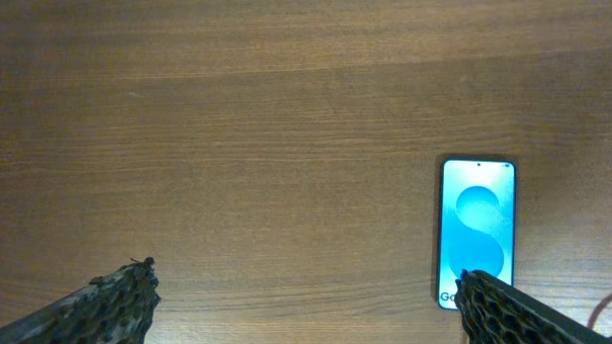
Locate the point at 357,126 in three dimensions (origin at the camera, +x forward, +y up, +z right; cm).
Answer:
(36.5, 5.0, 5.8)

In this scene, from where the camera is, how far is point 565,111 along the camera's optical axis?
0.345 m

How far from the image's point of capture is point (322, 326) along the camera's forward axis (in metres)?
0.358

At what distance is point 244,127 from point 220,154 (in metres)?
0.041

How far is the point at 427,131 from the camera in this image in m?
0.358

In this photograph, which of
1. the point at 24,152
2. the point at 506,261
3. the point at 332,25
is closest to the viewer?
the point at 506,261

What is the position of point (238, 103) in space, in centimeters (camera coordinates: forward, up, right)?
(38.0, 7.9, -7.8)

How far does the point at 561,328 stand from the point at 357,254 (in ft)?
0.987

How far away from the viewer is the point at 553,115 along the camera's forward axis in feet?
1.134

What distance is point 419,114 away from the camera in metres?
0.360

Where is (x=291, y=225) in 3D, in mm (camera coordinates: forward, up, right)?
(366, -59, -16)

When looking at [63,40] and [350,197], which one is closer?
[350,197]

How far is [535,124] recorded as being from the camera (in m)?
0.347

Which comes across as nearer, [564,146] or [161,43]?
[564,146]

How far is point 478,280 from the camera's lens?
9.0 centimetres

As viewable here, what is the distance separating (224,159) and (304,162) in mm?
93

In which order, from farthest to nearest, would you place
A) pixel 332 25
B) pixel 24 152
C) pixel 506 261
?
pixel 24 152
pixel 332 25
pixel 506 261

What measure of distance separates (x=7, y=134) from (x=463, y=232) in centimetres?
54.4

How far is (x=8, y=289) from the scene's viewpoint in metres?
0.393

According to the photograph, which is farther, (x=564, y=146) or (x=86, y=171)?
(x=86, y=171)

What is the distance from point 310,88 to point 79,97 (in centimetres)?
28.0

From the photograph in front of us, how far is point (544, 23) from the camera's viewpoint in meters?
0.351

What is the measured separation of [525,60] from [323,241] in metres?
0.299
